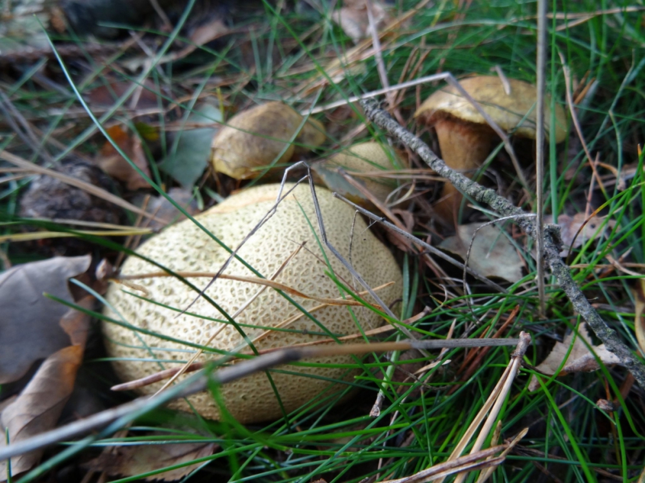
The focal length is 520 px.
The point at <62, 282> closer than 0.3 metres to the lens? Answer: yes
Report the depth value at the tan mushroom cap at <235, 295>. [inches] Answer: That's 5 inches.
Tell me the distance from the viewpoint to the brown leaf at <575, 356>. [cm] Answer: It's about 12 centimetres away.
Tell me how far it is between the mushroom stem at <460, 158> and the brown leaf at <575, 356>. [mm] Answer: Roughly 74 millimetres.
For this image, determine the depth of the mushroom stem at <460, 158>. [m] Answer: The depth is 0.17 metres.
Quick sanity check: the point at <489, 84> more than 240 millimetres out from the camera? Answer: no
